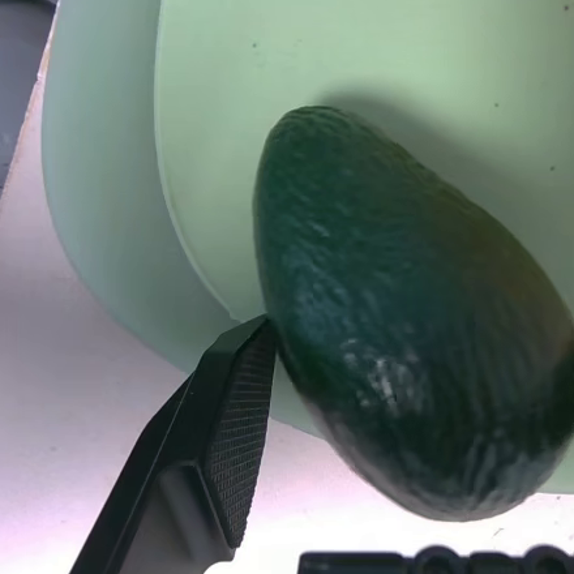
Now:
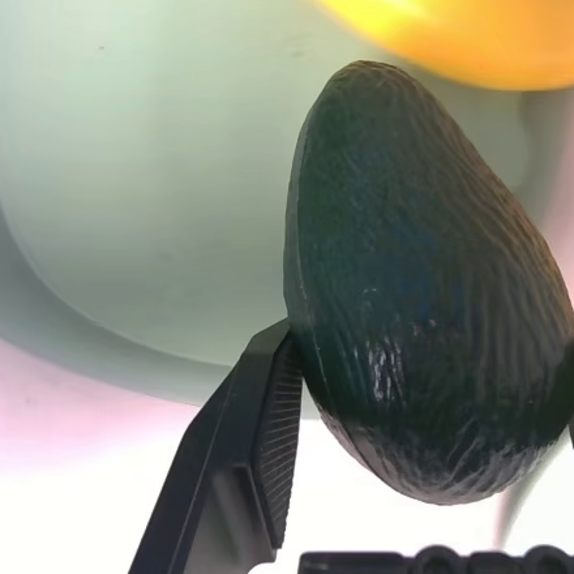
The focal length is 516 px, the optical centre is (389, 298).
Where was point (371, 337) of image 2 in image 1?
moved
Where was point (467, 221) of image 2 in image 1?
moved
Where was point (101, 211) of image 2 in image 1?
hidden
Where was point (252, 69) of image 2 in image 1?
[492, 37]
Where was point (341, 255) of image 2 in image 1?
moved
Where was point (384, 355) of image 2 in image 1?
moved
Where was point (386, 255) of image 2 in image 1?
moved
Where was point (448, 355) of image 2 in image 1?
moved
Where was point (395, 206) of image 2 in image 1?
moved
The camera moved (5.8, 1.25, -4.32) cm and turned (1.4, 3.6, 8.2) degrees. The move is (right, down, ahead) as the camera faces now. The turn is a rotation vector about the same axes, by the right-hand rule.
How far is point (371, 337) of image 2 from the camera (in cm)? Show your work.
Same point in image 1: it moved, so can't triangulate
Depth ≈ 9.7 cm
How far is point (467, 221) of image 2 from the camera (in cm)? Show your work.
Same point in image 1: it moved, so can't triangulate
Depth ≈ 10.3 cm
